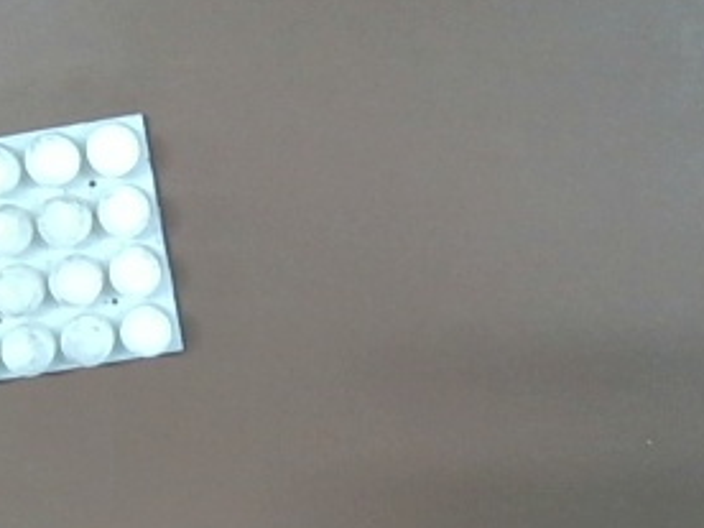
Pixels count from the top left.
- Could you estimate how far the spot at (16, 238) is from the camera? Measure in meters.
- 0.496 m
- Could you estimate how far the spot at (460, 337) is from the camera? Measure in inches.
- 21.5 in
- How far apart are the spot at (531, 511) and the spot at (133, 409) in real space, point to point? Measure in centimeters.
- 23.1 cm
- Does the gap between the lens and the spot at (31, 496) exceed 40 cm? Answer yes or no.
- yes
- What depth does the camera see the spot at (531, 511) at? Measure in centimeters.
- 56.3 cm
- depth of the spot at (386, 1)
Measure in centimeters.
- 52.1 cm
